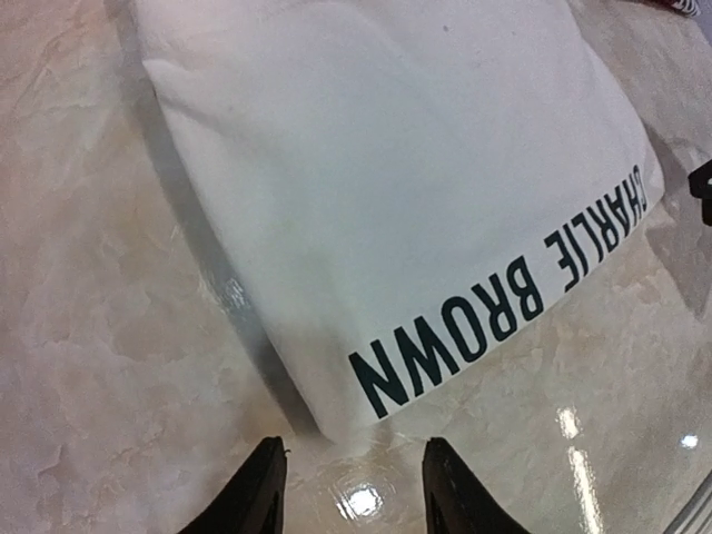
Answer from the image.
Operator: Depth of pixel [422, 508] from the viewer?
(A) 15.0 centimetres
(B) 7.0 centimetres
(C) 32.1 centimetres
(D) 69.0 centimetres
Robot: A
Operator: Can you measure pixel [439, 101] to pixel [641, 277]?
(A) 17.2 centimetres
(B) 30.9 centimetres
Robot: A
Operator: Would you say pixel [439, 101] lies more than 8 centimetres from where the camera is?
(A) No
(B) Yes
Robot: B
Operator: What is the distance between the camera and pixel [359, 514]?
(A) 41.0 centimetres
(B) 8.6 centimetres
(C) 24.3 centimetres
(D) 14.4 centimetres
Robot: D
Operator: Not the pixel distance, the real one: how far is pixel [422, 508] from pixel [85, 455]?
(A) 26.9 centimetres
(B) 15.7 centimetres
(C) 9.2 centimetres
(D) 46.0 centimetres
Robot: B
